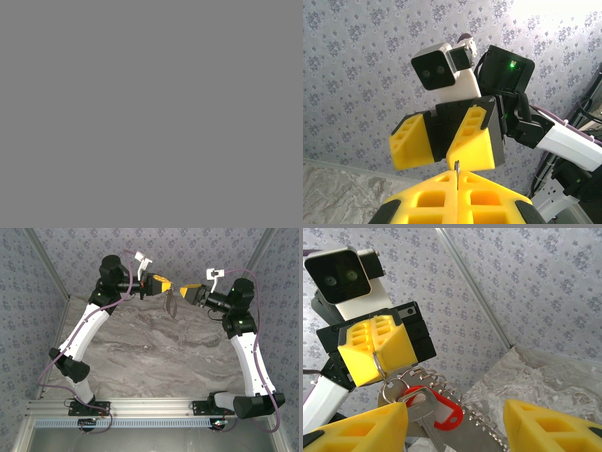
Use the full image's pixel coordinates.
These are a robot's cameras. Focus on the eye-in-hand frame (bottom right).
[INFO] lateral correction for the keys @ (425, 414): left
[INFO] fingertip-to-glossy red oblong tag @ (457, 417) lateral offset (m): right by 0.002
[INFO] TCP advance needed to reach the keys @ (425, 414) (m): 0.016
